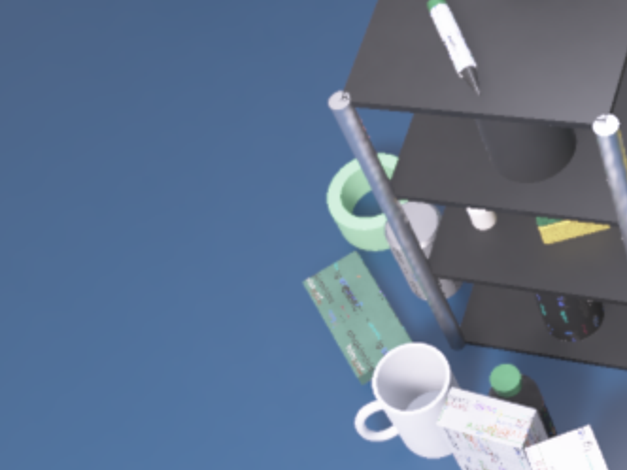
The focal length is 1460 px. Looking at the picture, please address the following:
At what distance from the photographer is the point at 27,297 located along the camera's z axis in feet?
6.171

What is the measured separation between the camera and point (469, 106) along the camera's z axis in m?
1.233

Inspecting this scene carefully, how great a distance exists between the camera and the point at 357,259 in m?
1.728

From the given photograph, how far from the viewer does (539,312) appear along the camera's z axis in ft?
5.350

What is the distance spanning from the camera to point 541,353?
5.265ft

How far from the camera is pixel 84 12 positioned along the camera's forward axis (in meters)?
2.130

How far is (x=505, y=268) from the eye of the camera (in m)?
1.496

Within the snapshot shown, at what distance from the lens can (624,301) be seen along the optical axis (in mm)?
1435

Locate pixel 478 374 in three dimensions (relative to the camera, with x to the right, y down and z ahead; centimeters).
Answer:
(18.3, 15.5, 162.3)

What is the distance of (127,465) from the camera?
66.97 inches
